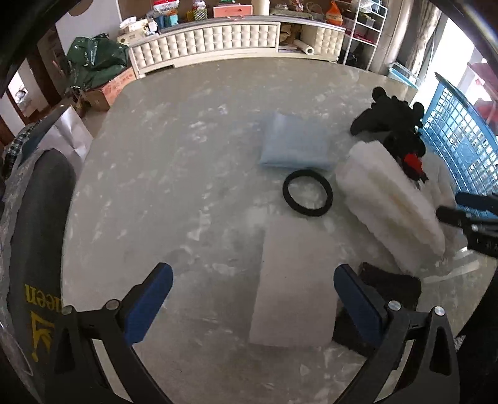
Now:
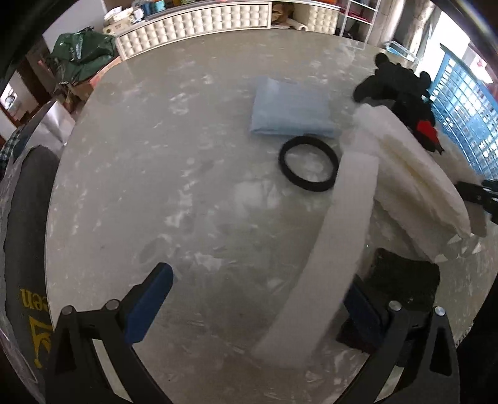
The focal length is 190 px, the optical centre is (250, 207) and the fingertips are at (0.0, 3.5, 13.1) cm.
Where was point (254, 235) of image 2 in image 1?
[261, 250]
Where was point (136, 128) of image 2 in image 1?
[159, 150]
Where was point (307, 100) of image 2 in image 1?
[310, 136]
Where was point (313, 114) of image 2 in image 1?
[313, 150]
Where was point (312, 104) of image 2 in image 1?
[313, 141]
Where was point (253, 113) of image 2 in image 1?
[263, 148]
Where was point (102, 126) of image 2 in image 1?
[125, 143]
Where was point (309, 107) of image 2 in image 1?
[311, 143]
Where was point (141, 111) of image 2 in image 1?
[162, 134]
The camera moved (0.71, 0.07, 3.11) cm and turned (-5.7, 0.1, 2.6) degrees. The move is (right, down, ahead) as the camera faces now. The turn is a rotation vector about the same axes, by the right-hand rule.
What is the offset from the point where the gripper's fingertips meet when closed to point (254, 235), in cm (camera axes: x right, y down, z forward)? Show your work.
In image 1: (261, 250)
Lens distortion: small
With the camera's turn undone = (261, 250) rotated by (5.7, -0.1, -2.6) degrees = (262, 230)
Parallax in x = 262 - 254 = 8 px, too small to triangulate
Estimated depth ≈ 12.2 cm
Right of the camera = (x - centre x) · depth / focal length = (254 - 250) · 12.2 / 190 = 0.3 cm
Down from the camera = (y - centre y) · depth / focal length = (235 - 207) · 12.2 / 190 = 1.8 cm
Offset = (right, down, depth) - fingertips = (0.3, 1.8, 12.2) - (0.0, 3.5, 13.1) = (0.3, -1.7, -0.9) cm
Between the fingers? no
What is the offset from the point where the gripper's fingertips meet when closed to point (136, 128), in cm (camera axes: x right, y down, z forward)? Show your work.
In image 1: (159, 150)
Lens distortion: too large to triangulate
Estimated depth ≈ 16.1 cm
Right of the camera ≈ -12.0 cm
Down from the camera ≈ -8.3 cm
Offset = (right, down, depth) - fingertips = (-12.0, -8.3, 16.1) - (0.0, 3.5, 13.1) = (-12.0, -11.8, 3.0) cm
Between the fingers? no
